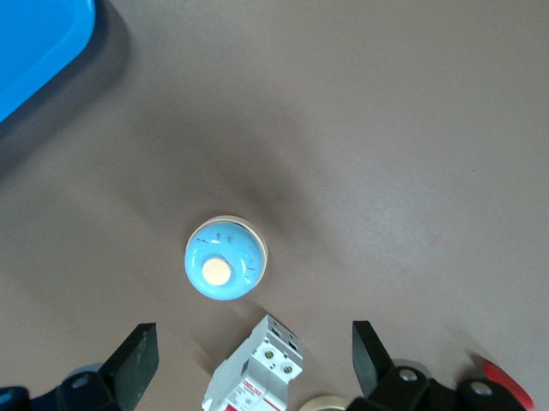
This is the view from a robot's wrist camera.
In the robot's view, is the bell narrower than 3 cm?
No
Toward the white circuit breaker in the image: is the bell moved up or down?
Down
